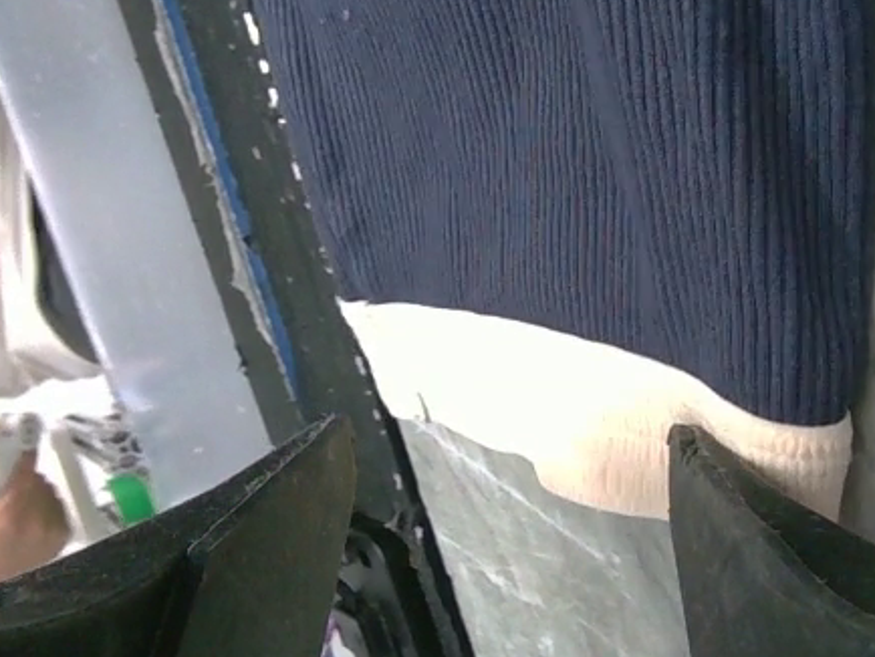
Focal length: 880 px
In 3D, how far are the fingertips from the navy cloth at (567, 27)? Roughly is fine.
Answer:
About 0.07 m straight-line.
